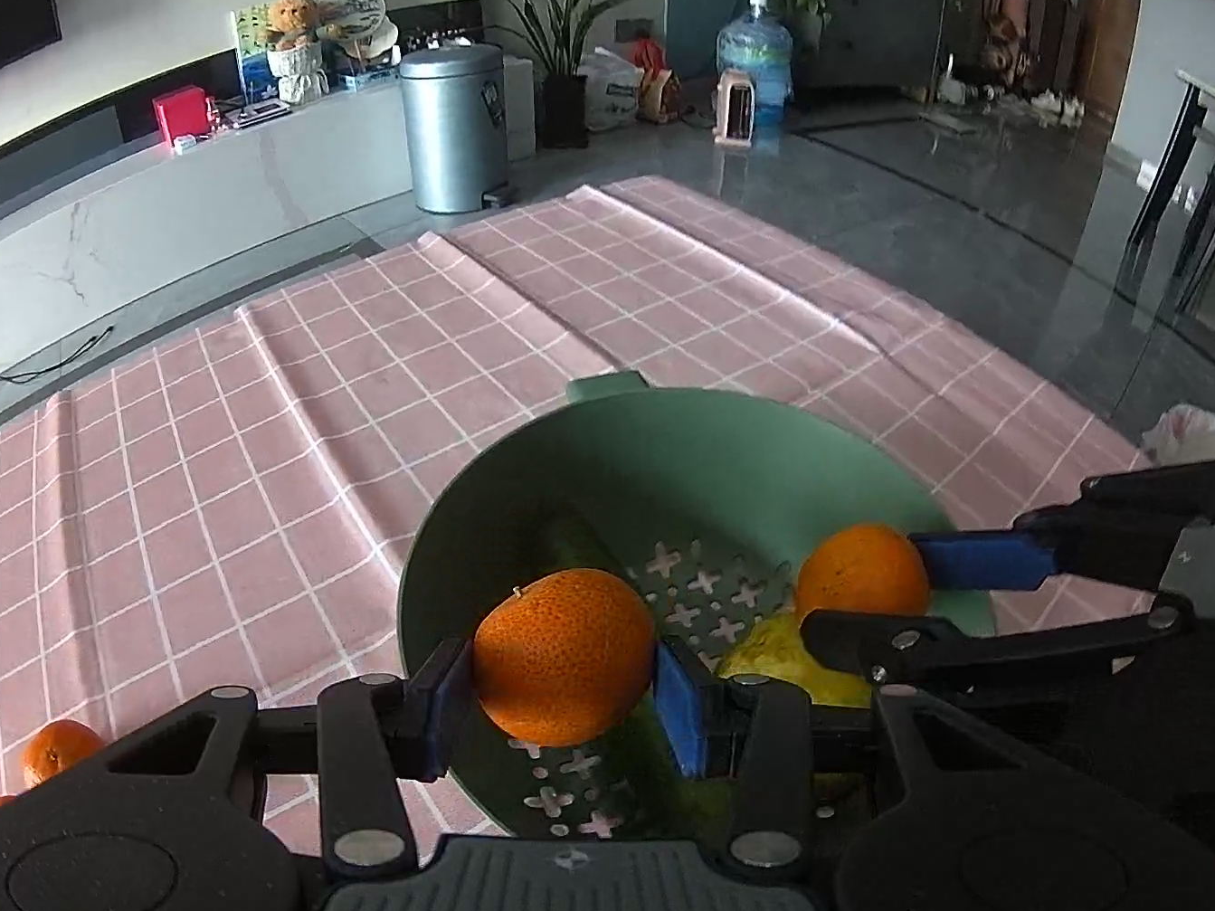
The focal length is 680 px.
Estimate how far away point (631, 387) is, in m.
0.269
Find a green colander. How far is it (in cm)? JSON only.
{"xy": [711, 440], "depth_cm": 27.8}
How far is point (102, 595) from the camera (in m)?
0.294
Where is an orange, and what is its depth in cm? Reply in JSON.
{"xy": [564, 657], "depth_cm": 13.6}
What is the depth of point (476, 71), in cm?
130.7
